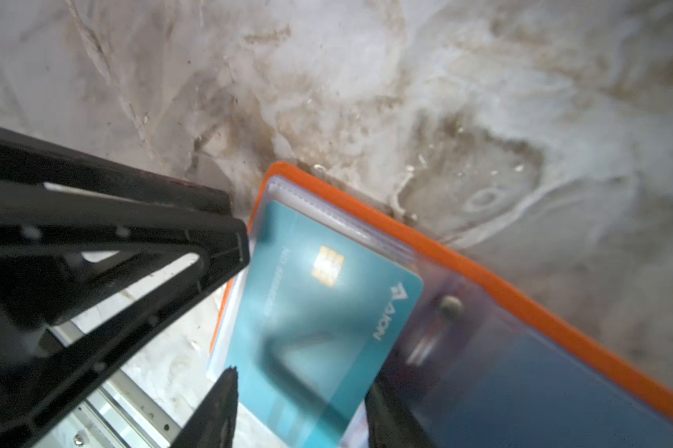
To slide the orange card holder at [468, 270] away from the centre of the photo, which side of it should you push on, left or right?
left
If the orange card holder at [468, 270] were slid straight up to the top edge of the photo, would it still be in the right half?
yes
